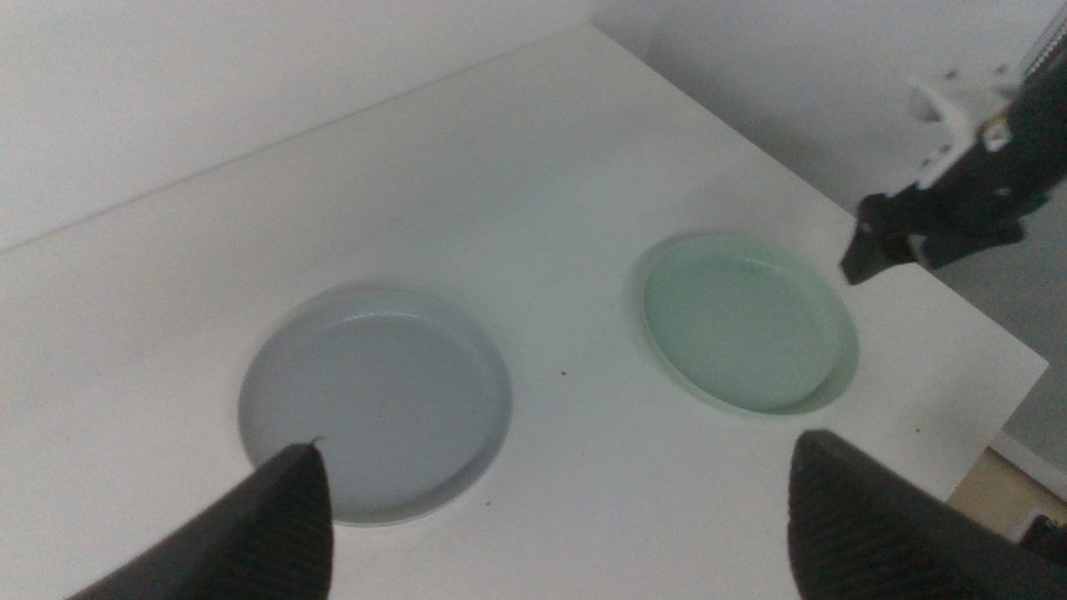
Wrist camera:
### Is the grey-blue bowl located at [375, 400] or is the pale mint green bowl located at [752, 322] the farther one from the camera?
the pale mint green bowl

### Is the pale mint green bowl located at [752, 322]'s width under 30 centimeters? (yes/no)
yes

